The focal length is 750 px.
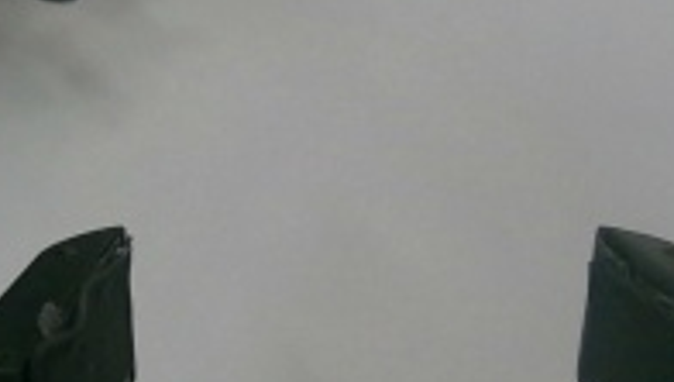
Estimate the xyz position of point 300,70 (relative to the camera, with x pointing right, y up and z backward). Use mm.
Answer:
(-13, 42, -266)

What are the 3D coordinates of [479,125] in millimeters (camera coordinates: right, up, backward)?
(45, 21, -244)

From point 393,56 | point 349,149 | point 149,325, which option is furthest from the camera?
point 393,56

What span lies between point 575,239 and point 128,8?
0.626 feet

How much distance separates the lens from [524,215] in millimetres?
223

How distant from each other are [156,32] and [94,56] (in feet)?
0.08

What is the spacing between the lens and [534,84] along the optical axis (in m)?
0.25

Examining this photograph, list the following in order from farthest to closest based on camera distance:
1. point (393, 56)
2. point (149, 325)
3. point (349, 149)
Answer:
point (393, 56)
point (349, 149)
point (149, 325)

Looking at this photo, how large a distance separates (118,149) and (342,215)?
0.271ft

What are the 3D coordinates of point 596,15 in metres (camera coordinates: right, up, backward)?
(0.089, 0.060, -0.268)

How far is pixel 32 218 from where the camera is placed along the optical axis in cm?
23.9

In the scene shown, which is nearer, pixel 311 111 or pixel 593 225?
pixel 593 225

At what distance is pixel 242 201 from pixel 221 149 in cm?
2.3

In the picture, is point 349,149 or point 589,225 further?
point 349,149

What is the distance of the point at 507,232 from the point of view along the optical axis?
0.720 ft

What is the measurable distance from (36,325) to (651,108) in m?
0.22

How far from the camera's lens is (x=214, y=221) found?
23.1 centimetres

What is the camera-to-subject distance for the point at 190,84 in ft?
0.88

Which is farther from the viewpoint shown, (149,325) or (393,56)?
(393,56)

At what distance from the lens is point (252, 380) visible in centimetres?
19.9

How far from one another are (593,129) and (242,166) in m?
0.11

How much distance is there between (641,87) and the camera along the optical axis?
0.25 meters

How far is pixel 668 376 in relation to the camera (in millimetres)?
80
